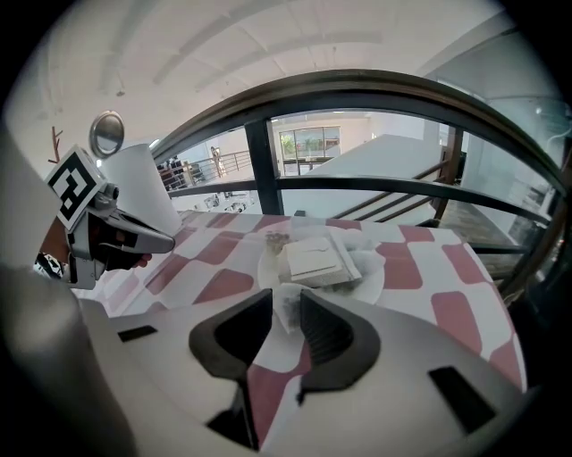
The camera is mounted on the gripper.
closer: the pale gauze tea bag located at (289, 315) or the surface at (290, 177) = The pale gauze tea bag located at (289, 315).
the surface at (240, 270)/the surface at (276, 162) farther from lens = The surface at (276, 162).
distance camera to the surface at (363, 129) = 416.1 centimeters.
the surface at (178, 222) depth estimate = 31.6 centimeters.
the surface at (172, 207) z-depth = 30.4 centimeters.
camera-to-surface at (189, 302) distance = 13.7 centimeters.
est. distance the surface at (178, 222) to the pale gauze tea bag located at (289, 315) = 37.6 centimeters.
